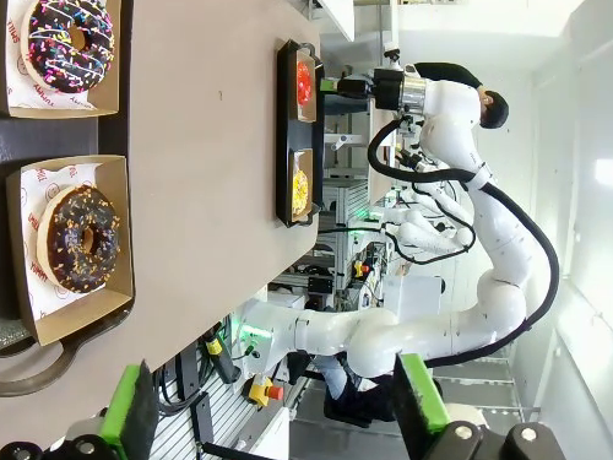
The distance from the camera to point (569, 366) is 296 cm.
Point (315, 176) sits 108 cm from the camera.
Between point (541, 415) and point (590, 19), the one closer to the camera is point (590, 19).
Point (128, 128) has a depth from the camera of 40 cm.
